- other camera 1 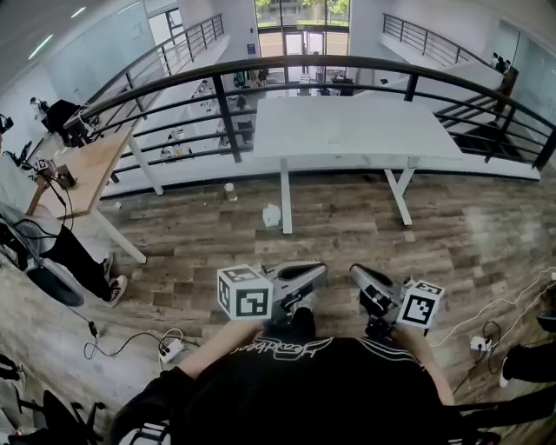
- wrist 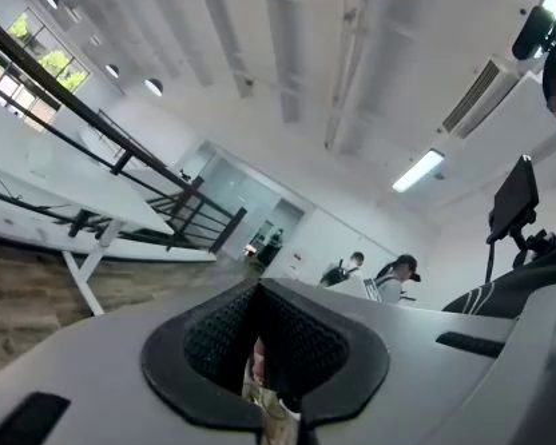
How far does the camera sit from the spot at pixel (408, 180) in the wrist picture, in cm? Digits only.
339
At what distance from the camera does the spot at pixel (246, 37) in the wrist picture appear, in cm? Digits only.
336
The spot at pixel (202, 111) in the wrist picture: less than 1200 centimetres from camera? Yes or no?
yes
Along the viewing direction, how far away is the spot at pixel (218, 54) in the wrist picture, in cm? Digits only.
422
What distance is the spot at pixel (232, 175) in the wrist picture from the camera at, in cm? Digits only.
727
